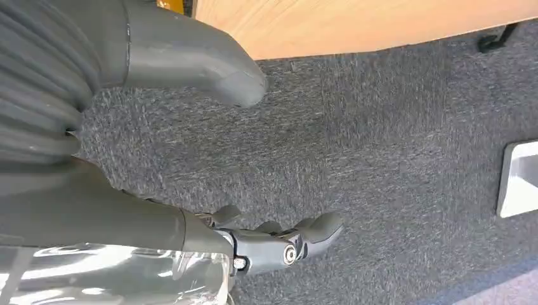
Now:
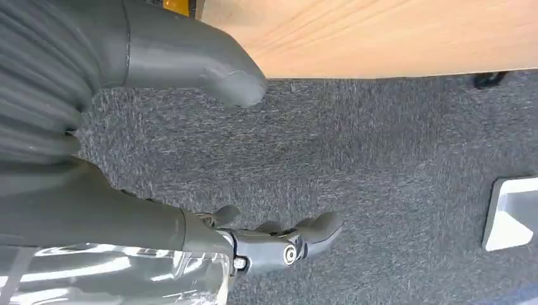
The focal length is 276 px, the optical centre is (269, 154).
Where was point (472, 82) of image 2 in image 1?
[476, 46]
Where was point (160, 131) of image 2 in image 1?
[165, 121]
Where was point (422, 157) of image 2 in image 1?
[429, 127]
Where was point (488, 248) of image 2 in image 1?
[503, 215]
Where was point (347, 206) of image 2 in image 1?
[358, 183]
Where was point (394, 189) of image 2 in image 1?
[404, 162]
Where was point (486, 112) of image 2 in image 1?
[493, 77]
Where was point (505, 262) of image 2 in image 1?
[521, 228]
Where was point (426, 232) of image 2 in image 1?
[439, 203]
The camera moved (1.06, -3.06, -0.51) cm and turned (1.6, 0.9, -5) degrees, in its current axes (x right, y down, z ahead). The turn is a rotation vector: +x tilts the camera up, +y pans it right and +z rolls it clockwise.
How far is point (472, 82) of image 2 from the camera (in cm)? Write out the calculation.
Same point in image 1: (476, 46)
Lens distortion: small
Corrected for the turn = (476, 46) rotated by (-1.6, -0.9, 5) degrees = (475, 74)
Shift in y = 74 - 82 = -8 px, too small to triangulate
Depth by eye: about 107.1 cm
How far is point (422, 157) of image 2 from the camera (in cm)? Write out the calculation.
Same point in image 1: (429, 127)
Lens distortion: small
Corrected for the turn = (429, 127) rotated by (-1.6, -0.9, 5) degrees = (424, 149)
Shift in y = 149 - 157 = -8 px, too small to triangulate
Depth by eye: about 107.4 cm
